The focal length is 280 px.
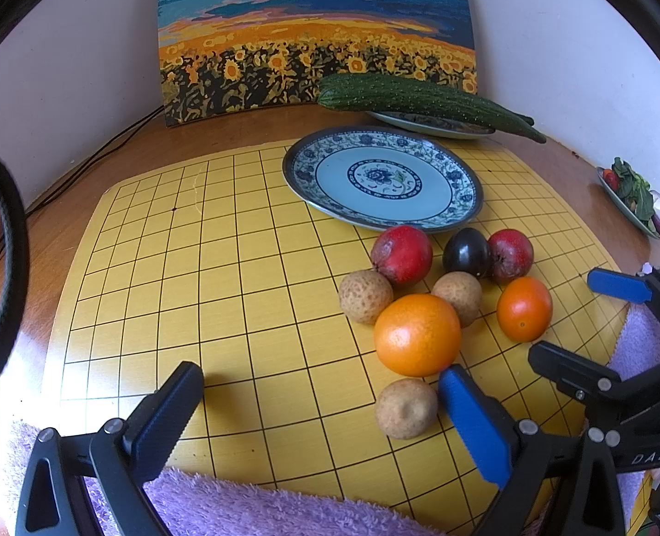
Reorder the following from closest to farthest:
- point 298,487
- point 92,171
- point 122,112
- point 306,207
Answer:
1. point 298,487
2. point 306,207
3. point 92,171
4. point 122,112

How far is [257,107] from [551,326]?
15.82 inches

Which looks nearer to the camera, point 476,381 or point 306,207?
point 476,381

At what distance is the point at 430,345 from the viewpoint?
3.78 inches

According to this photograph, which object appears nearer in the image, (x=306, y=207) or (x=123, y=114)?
(x=306, y=207)

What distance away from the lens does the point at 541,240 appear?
178 mm

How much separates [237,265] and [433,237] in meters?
0.120

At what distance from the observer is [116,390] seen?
9.9cm

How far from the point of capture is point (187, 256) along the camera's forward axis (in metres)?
0.155

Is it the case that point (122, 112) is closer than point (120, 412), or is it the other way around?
point (120, 412)

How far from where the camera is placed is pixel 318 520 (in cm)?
6.7

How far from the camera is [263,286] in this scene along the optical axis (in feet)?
0.468

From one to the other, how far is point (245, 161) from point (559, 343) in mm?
270

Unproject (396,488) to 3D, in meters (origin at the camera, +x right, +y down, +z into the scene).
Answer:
(0.026, 0.084, 0.081)

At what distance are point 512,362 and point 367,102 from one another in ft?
0.836

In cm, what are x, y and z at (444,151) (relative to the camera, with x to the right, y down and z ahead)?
(10.2, -10.5, 22.3)

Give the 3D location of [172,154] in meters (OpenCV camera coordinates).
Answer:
(-0.172, -0.128, 0.259)

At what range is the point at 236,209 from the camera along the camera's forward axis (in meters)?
0.183

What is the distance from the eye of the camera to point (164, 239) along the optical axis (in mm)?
165

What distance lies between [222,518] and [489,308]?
16.0 cm

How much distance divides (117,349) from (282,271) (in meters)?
0.101

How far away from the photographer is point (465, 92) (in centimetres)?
26.6

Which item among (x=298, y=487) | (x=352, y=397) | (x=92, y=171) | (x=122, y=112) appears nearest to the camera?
(x=298, y=487)
